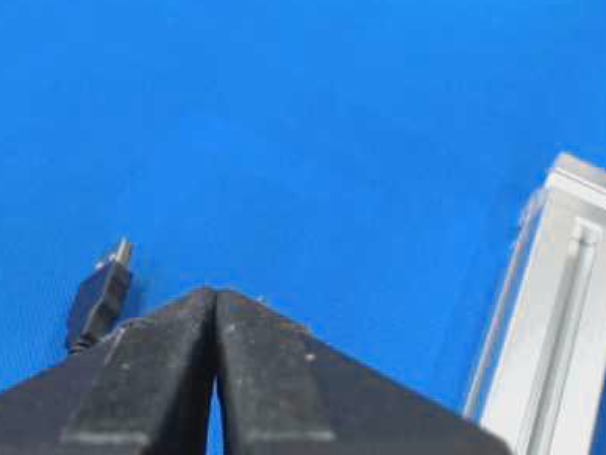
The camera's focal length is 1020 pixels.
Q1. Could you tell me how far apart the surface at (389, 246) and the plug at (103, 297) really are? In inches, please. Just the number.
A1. 4.1

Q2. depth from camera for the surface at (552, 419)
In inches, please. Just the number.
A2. 10.6

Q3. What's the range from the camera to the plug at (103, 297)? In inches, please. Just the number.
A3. 10.6

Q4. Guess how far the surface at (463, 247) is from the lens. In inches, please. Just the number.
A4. 13.5

